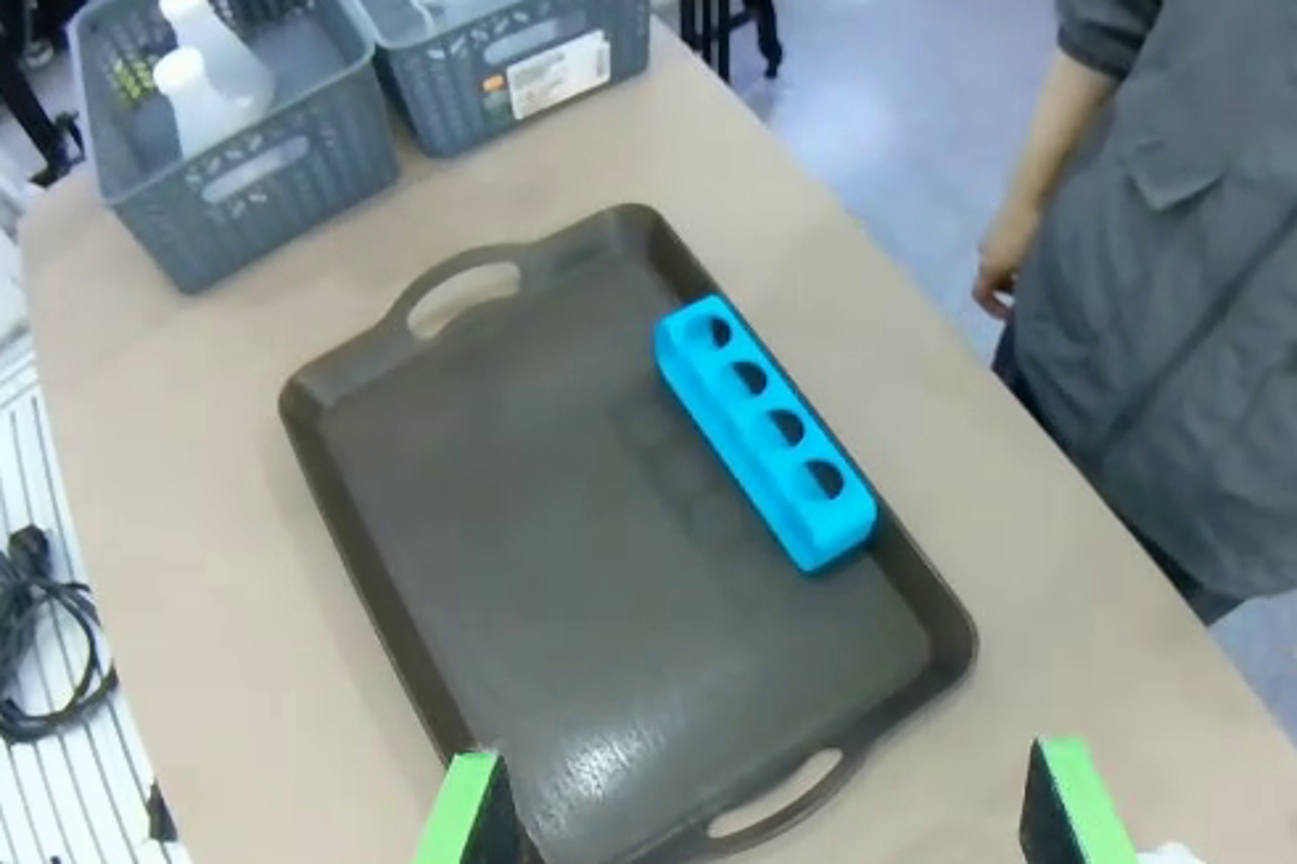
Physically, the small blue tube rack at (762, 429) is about 0.174m in length.
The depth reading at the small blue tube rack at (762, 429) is 0.542m.
